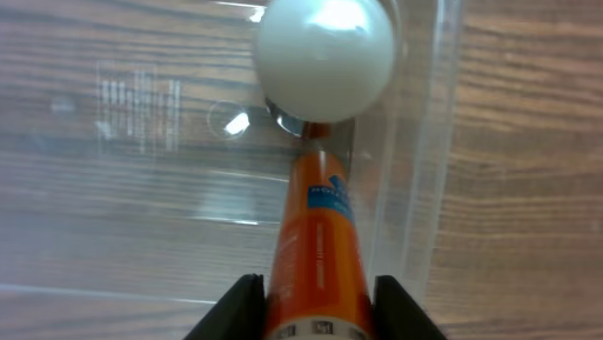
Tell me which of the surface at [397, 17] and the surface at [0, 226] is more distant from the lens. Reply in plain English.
Between the surface at [397, 17] and the surface at [0, 226], the one lying at greater depth is the surface at [0, 226].
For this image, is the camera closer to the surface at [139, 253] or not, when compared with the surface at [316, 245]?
No
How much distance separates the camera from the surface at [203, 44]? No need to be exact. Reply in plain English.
The surface at [203, 44] appears at a camera distance of 0.19 metres.
